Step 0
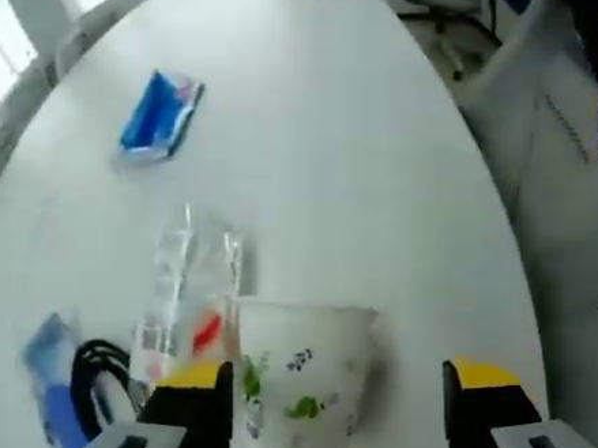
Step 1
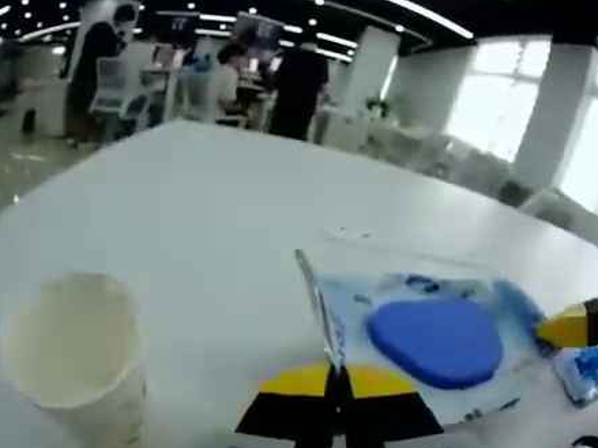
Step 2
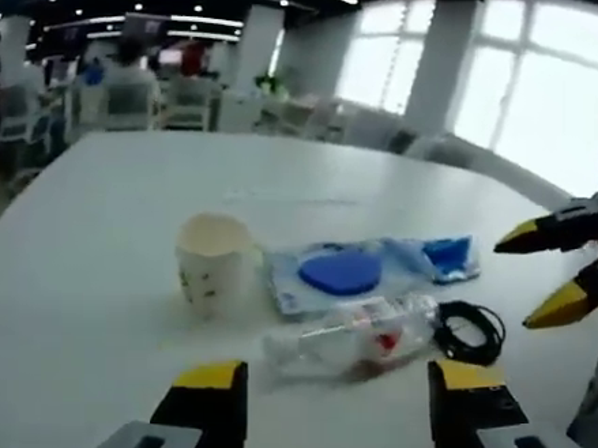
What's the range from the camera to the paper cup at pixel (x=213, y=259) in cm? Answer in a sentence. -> The paper cup at pixel (x=213, y=259) lies at roughly 22.6cm from the camera.
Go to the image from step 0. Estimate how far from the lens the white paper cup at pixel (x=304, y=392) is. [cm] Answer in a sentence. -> Seen from the camera, the white paper cup at pixel (x=304, y=392) lies at a depth of 10.2cm.
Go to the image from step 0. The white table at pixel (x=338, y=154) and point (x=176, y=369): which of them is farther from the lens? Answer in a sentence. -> As for the white table at pixel (x=338, y=154) and point (x=176, y=369), the farther away is the white table at pixel (x=338, y=154).
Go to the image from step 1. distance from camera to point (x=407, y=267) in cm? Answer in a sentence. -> Along the camera's viewing axis, point (x=407, y=267) is 34.2cm out.
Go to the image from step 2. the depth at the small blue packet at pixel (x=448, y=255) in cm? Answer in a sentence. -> Seen from the camera, the small blue packet at pixel (x=448, y=255) lies at a depth of 42.9cm.
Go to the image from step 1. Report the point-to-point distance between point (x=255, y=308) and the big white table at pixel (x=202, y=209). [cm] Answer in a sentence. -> A string stretched from point (x=255, y=308) to the big white table at pixel (x=202, y=209) would measure 18.0cm.
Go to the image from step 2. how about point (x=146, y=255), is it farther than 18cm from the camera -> Yep
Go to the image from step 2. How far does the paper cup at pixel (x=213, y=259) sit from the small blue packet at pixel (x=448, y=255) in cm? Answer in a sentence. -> In the real scene, the small blue packet at pixel (x=448, y=255) and the paper cup at pixel (x=213, y=259) are separated by 37.6cm, point to point.
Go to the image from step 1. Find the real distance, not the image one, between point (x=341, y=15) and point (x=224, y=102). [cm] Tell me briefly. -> Straight-line distance, point (x=341, y=15) to point (x=224, y=102): 419.7cm.
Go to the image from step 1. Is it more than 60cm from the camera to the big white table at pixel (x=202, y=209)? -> Nope
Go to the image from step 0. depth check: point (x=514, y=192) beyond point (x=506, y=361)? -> Yep
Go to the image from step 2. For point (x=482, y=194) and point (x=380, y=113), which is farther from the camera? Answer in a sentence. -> Of point (x=482, y=194) and point (x=380, y=113), the camera is farther from point (x=380, y=113).
